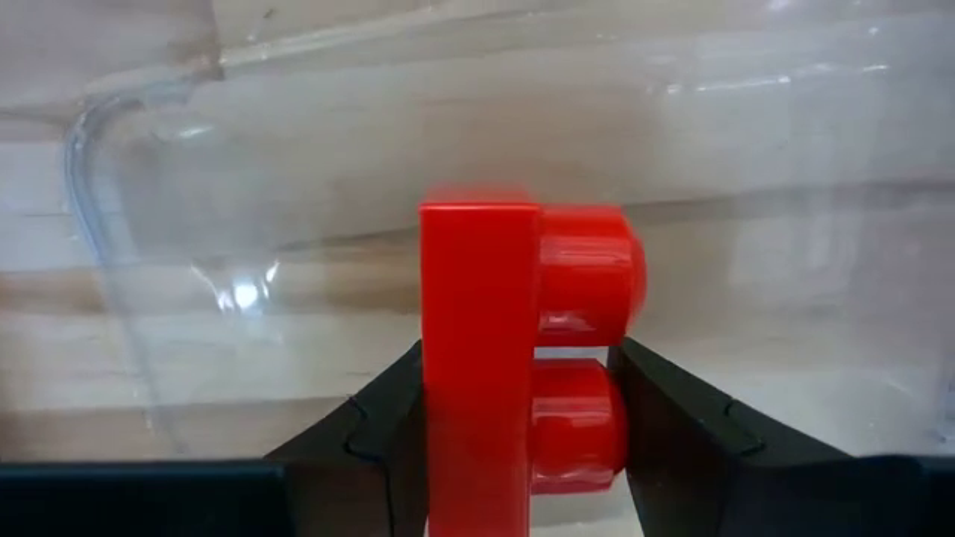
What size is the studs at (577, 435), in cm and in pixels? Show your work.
True span ≈ 2.4 cm
Endpoints: (577, 360), (577, 492)
Span in pixels = 492 − 360 = 132 px
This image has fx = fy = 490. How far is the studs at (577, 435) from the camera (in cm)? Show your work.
Distance = focal length × true span / span in pixels = 490 × 2.4 / 132 = 8.9 cm
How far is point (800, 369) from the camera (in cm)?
13.2
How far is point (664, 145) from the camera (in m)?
0.117
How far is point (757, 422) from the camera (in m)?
0.066
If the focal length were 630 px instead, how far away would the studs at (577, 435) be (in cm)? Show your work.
Distance = focal length × true span / span in pixels = 630 × 2.4 / 132 = 11.5 cm
